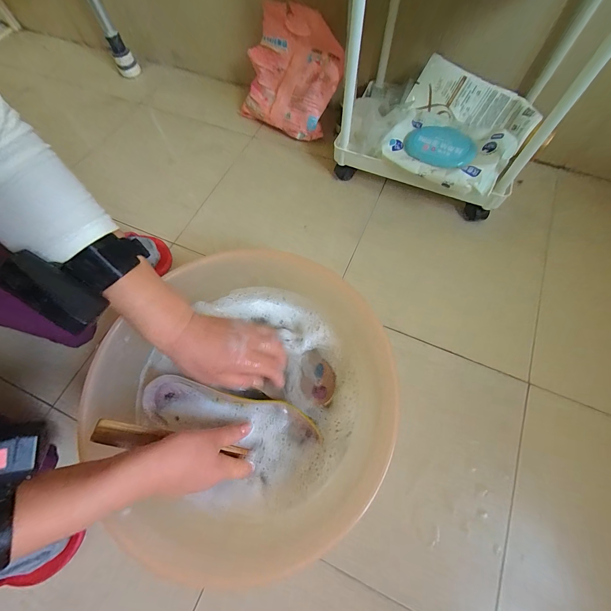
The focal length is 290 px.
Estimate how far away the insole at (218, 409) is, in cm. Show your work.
Edges: (141, 395), (321, 439)
Physical size ≈ 21.8 cm
Size in pixels = √((321 - 141)² + (439 - 395)²) = 185 px
Depth = focal length × physical size / size in pixels = 290 × 21.8 / 185 = 34.2 cm
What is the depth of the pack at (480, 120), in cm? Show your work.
Edges: (399, 105), (510, 160)
Physical size ≈ 19.2 cm
Size in pixels = √((510 - 399)² + (160 - 105)²) = 124 px
Depth = focal length × physical size / size in pixels = 290 × 19.2 / 124 = 44.9 cm
